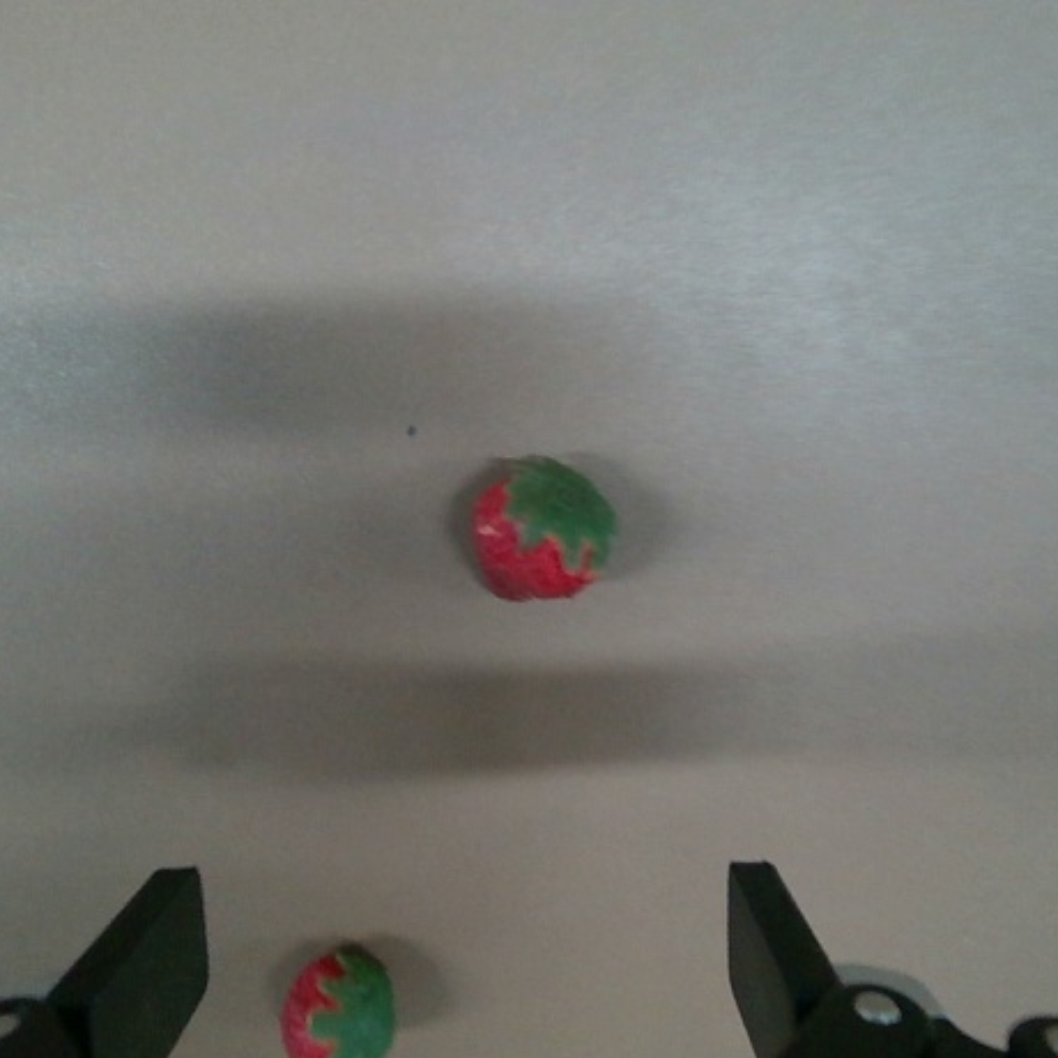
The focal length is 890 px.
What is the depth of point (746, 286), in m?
0.207
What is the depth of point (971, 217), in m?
0.202
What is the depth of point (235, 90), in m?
0.201
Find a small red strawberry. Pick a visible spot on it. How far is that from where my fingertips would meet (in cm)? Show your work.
Where the fingertips would meet: at (467, 879), depth ≈ 16.4 cm
Small red strawberry: at (543, 523), depth ≈ 20.0 cm
Forward = object depth − fingertip depth = 20.0 − 16.4 = 3.6 cm
Right of the fingertips ≈ 1.5 cm
Down from the fingertips ≈ -6.7 cm
Distance = √(forward² + right² + down²) = √(3.6² + 1.5² + (-6.7)²) = 7.8 cm
